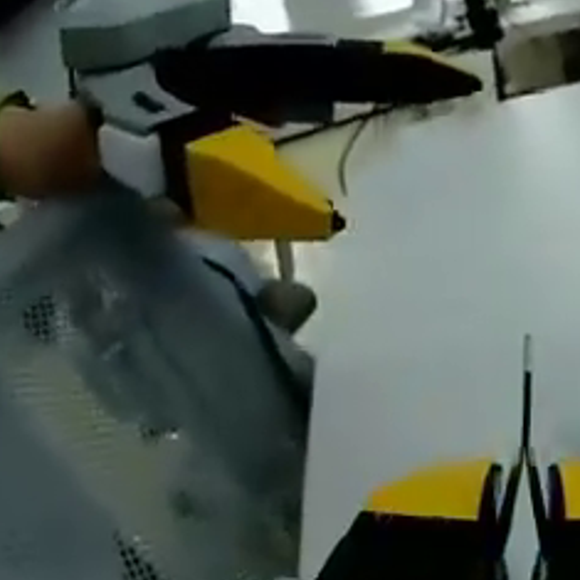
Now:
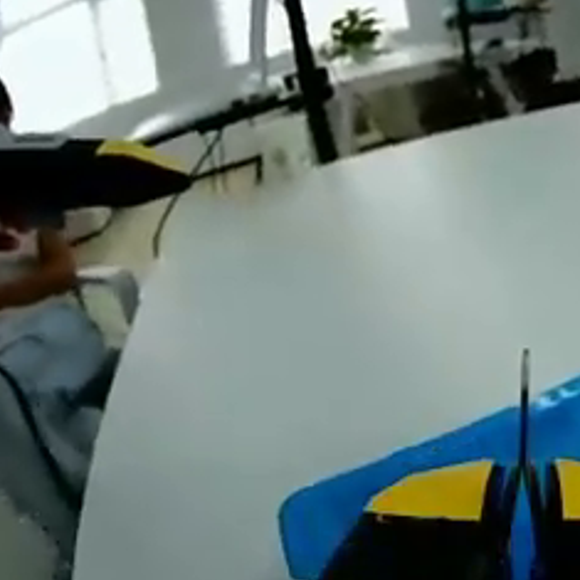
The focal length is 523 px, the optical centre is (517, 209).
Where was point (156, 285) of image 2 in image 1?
[352, 207]
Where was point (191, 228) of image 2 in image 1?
[376, 158]
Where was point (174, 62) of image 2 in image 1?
[308, 13]
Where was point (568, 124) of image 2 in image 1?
out of view
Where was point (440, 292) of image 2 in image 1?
out of view
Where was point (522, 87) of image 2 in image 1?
out of view
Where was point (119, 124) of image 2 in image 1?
hidden
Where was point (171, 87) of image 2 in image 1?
hidden
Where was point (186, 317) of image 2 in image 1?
[395, 232]
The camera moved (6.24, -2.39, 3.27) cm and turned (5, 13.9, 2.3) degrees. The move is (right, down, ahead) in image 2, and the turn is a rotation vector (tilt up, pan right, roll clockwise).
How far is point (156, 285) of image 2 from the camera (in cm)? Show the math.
In image 1: (352, 207)
Lens distortion: too large to triangulate
Depth ≈ 39.0 cm
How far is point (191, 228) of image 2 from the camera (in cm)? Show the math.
In image 1: (376, 158)
Lens distortion: too large to triangulate
Depth ≈ 52.5 cm
